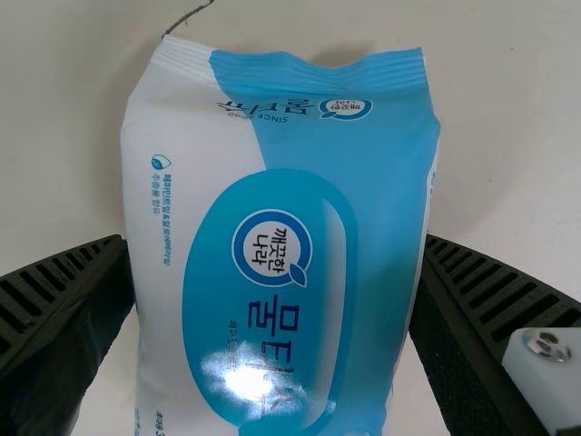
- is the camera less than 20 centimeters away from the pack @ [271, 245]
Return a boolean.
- true
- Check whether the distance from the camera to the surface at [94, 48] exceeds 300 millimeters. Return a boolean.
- false
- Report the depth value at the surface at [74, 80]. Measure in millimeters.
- 128 millimeters
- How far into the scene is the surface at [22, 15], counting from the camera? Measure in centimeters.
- 12.3 centimeters
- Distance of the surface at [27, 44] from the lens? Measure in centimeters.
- 12.6 centimeters
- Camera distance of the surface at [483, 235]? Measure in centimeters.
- 13.3 centimeters
